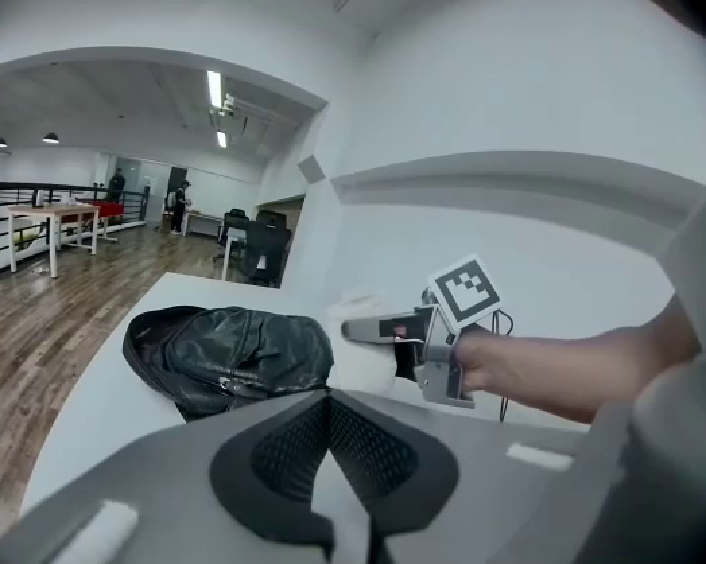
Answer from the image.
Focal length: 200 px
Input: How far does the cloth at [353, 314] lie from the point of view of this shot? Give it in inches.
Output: About 10.7 in.
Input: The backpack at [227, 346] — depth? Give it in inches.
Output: About 10.9 in.
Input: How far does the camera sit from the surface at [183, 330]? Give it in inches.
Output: About 11.3 in from the camera.
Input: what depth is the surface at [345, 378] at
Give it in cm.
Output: Maybe 24.1 cm.
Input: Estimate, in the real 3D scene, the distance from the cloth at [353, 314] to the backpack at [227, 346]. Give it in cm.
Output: 21.0 cm
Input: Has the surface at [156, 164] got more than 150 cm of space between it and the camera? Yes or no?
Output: yes
